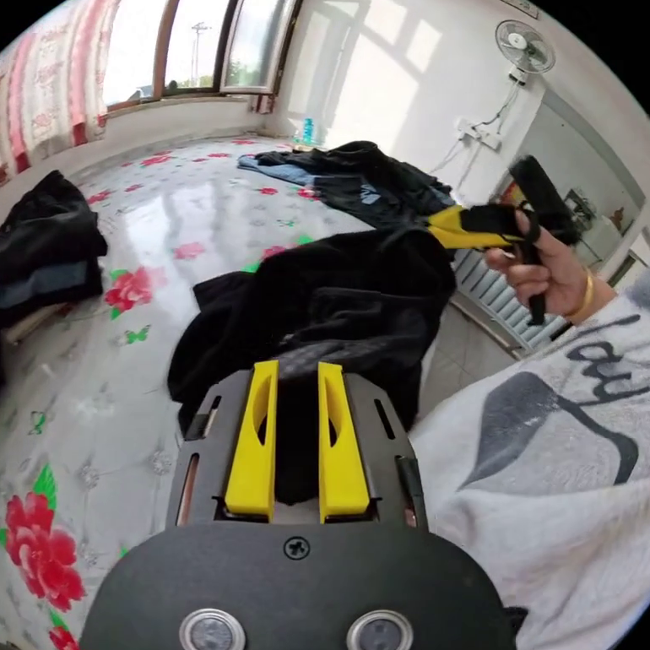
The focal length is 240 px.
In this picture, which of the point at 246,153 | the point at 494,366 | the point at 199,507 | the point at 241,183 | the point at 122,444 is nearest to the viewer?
the point at 199,507

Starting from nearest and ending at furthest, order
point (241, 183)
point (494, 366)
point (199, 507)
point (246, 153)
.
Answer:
point (199, 507) < point (241, 183) < point (246, 153) < point (494, 366)

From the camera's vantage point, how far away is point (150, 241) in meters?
0.491

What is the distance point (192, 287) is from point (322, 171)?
806 mm

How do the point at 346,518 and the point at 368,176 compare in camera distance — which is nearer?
the point at 346,518

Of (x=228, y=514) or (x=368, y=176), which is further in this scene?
(x=368, y=176)

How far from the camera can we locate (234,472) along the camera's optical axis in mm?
60

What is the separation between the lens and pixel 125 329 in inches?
12.70

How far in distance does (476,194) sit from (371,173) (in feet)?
3.961

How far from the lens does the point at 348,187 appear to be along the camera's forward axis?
2.972 ft

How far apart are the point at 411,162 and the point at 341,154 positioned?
3.680 ft

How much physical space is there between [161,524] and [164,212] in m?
0.791

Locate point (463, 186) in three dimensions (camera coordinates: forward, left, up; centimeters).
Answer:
(152.3, -106.5, 109.7)

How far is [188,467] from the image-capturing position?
59mm

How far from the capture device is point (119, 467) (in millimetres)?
193

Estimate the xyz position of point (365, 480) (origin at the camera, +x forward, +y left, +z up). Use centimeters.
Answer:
(6.2, -1.4, -4.7)

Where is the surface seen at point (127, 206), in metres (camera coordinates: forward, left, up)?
(0.601, 0.668, 0.452)

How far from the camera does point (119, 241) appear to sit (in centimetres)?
47.2

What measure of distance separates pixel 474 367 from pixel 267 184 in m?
1.953

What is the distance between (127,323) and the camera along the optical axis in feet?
1.085

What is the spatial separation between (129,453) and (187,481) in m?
0.286

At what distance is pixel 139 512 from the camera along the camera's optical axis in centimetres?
16.7

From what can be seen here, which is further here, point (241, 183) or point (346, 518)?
point (241, 183)
